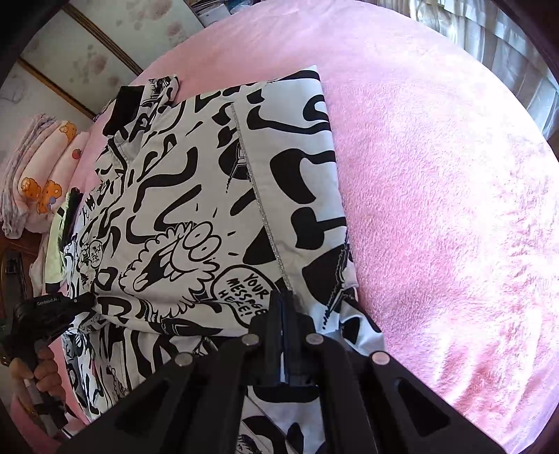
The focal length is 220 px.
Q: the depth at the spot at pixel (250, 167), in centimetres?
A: Looks like 16.7 centimetres.
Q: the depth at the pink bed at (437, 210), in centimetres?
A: Looks like 12.2 centimetres.
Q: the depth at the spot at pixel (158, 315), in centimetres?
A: Looks like 16.9 centimetres.
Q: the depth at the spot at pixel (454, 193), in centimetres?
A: Looks like 11.9 centimetres.
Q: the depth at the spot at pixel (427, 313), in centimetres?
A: Looks like 11.0 centimetres.
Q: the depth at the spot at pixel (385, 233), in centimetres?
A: Looks like 13.3 centimetres.
